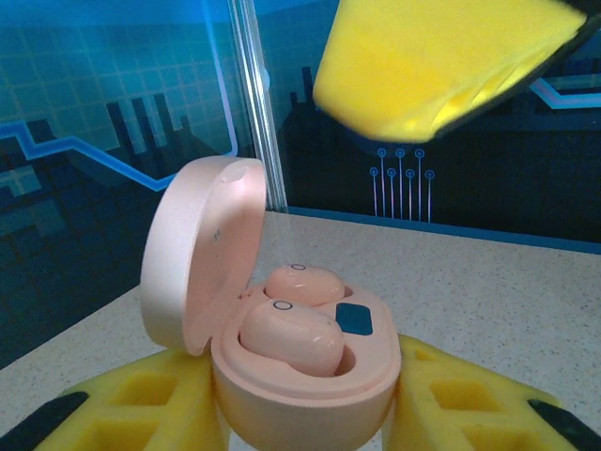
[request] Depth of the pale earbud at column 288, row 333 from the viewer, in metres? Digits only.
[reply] 0.067
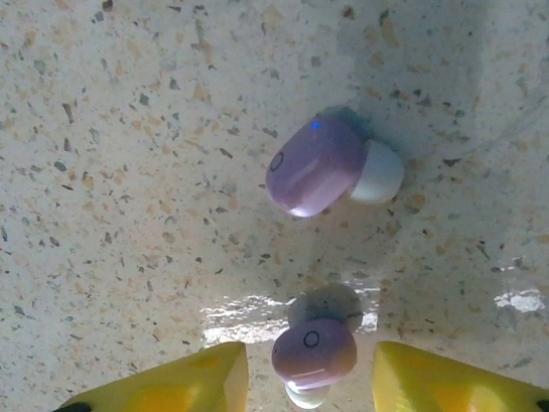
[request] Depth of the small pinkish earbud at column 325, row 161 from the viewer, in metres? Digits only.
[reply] 0.073
